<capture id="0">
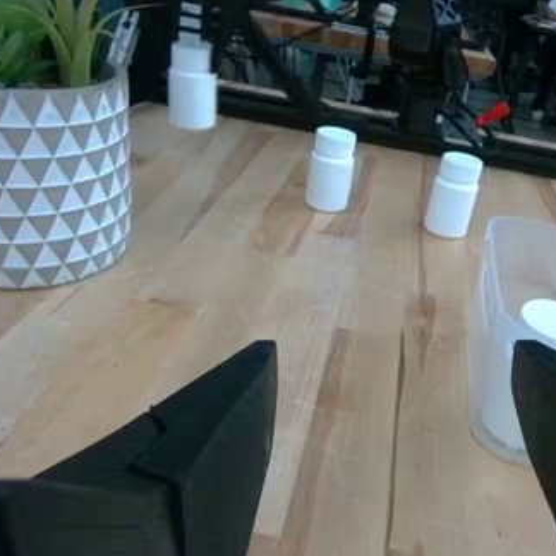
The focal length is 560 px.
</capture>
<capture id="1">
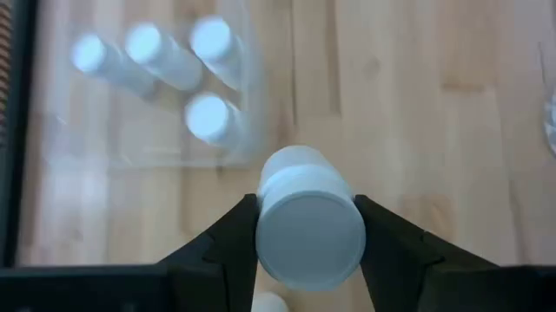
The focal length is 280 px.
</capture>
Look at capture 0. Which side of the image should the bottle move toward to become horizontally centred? left
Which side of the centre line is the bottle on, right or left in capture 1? left
